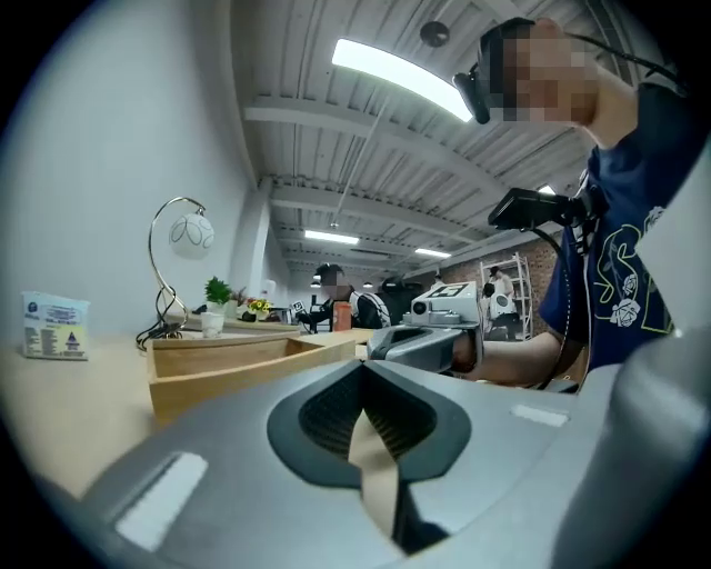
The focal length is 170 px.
(1) Going by depth from the camera, is the spot at pixel (282,233) the nearer one relative to the spot at pixel (474,419)? Answer yes or no.
Solution: No.
(2) How far off is the spot at pixel (322,269) from whoever took this picture? Use a full sentence.
Solution: The range from the camera to the spot at pixel (322,269) is 122 centimeters.
(3) 300 centimeters — is the spot at pixel (230,261) closer than that to the camera? Answer yes or no.
Solution: Yes.
(4) distance camera the spot at pixel (258,210)
Use a full sentence.
Solution: The camera sees the spot at pixel (258,210) at a depth of 242 centimeters.
(5) does the spot at pixel (390,165) sit further than 610 centimeters away from the lens
Answer yes or no.
Solution: No.
(6) How far does the spot at pixel (230,261) sit from the spot at pixel (474,419)? Use a full sentence.
Solution: The Euclidean distance from the spot at pixel (474,419) to the spot at pixel (230,261) measures 273 centimeters.
(7) So how far away from us is the spot at pixel (236,219) in this picture? Use a full sentence.
Solution: The spot at pixel (236,219) is at a depth of 203 centimeters.
